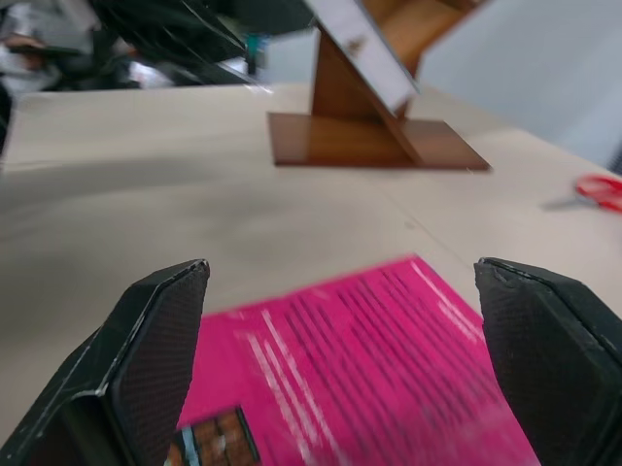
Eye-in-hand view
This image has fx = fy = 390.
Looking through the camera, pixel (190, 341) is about 3.3 inches away.
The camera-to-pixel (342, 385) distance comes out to 8.1 inches.
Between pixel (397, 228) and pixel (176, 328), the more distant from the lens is pixel (397, 228).
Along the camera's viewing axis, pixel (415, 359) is 8.9 inches out.
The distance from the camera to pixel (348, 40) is 13.6 inches.
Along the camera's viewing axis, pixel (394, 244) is 13.2 inches out.
